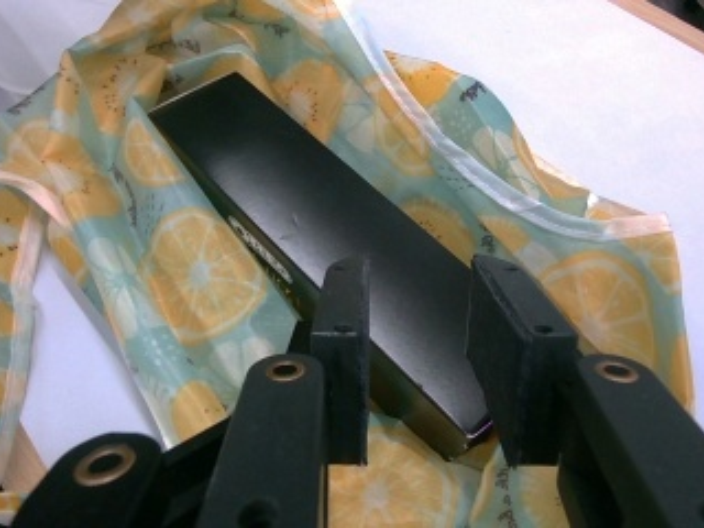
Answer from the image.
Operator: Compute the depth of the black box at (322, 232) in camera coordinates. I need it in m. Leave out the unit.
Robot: 0.180
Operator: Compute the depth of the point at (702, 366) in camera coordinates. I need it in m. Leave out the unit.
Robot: 0.217
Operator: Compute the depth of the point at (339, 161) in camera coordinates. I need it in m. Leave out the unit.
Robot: 0.198
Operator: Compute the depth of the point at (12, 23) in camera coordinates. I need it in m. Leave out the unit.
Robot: 0.316
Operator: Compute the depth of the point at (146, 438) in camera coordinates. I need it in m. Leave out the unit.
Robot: 0.063
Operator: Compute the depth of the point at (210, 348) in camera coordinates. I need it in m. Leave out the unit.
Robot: 0.173
